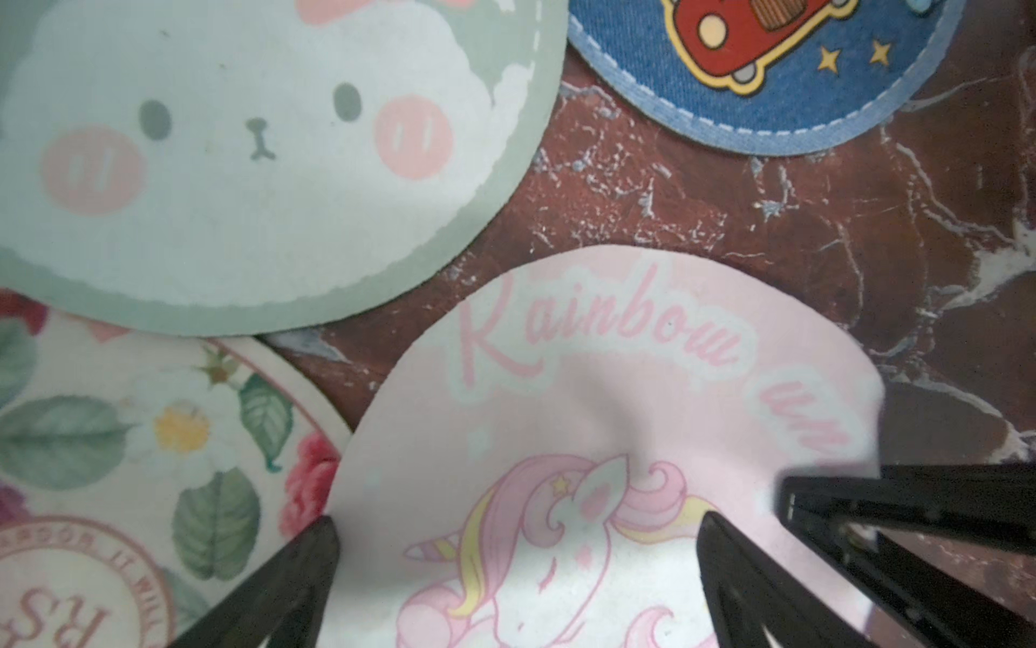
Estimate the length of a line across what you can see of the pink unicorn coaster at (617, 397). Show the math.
Physical size ≈ 16.9 cm
Opposite edges: (349, 447), (876, 447)
Size in the image = 876 - 349 = 527 px
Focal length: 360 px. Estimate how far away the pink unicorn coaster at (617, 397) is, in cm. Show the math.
Distance = focal length × physical size / size in the image = 360 × 16.9 / 527 = 11.5 cm
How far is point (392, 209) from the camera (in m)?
0.100
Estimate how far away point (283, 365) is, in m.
0.097
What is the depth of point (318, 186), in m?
0.097
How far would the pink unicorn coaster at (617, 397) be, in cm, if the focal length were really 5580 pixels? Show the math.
Distance = focal length × physical size / size in the image = 5580 × 16.9 / 527 = 178.9 cm
